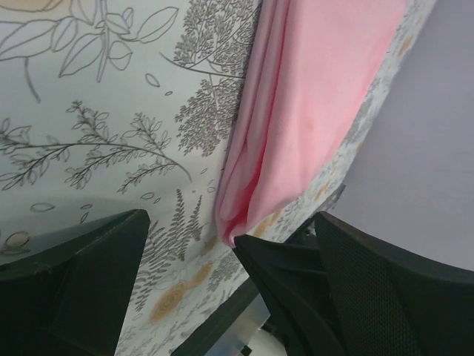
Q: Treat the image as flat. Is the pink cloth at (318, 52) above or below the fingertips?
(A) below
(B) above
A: B
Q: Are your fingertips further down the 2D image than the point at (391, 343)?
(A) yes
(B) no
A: B
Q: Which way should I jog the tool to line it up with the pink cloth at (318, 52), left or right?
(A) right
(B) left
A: A
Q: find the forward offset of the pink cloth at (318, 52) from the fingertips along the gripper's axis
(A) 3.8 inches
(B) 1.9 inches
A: A
